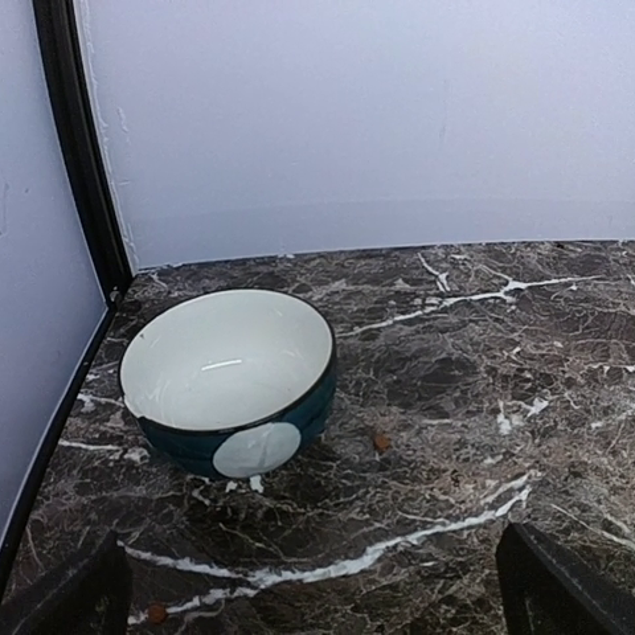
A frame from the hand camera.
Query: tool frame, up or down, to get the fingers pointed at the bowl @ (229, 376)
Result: Down.
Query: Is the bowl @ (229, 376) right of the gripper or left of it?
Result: Left.
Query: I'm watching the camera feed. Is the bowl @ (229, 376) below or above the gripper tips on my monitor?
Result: Above.
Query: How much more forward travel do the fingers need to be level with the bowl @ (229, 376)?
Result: 166 mm.
